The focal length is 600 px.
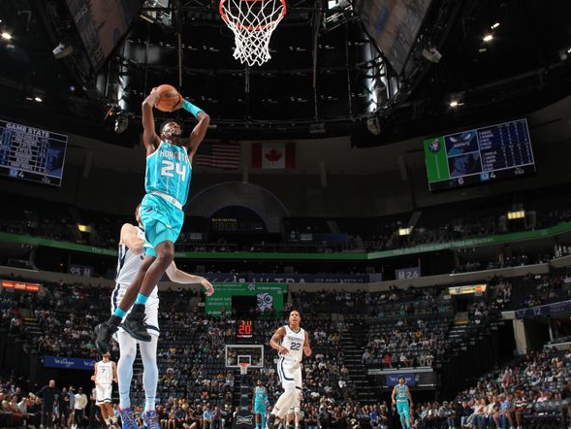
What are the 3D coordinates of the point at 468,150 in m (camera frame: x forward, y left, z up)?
(36.88, -11.08, 3.86)

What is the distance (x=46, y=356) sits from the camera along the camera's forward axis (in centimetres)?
2896

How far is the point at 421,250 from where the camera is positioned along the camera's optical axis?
42401 mm

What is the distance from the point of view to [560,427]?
785 inches

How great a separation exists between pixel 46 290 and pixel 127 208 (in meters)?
11.3

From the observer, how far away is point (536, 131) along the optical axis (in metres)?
41.2

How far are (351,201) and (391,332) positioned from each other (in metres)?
15.5

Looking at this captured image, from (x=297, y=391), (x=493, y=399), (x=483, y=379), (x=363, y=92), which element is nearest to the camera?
(x=297, y=391)

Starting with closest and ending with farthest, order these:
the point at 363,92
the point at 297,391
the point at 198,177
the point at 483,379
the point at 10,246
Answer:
the point at 297,391 < the point at 483,379 < the point at 363,92 < the point at 10,246 < the point at 198,177

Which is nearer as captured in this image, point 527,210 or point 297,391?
point 297,391

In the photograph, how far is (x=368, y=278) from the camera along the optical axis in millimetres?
43087

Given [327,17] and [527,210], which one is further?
[527,210]

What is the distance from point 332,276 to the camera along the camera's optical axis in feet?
141

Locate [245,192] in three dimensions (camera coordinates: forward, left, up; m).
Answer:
(47.87, 3.19, 1.75)

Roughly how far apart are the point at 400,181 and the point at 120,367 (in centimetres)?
4354

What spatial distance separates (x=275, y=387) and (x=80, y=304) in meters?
15.0

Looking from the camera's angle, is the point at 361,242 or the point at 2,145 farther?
the point at 361,242

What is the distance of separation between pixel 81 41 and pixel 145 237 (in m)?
17.6

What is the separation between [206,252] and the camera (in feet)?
141

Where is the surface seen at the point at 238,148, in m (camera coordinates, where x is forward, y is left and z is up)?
(41.42, 3.24, 4.61)

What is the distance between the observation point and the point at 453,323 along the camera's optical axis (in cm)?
3523

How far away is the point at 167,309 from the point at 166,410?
12.6 m

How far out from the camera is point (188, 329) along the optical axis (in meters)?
35.2
